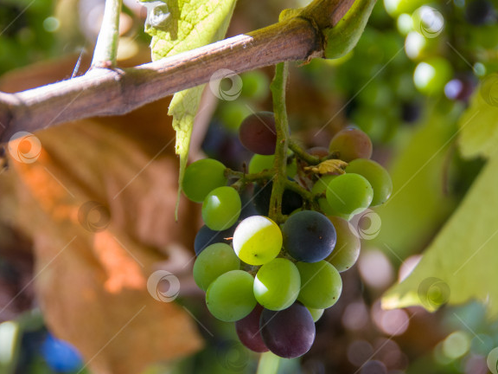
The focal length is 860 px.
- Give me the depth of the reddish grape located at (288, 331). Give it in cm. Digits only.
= 24.2
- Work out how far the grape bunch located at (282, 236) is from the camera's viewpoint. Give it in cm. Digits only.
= 24.4
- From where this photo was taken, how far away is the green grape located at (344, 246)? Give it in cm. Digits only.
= 25.6
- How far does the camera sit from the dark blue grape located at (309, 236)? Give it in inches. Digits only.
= 9.2
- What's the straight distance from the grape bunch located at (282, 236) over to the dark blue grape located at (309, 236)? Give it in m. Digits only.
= 0.012
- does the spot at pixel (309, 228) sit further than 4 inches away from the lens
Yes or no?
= yes
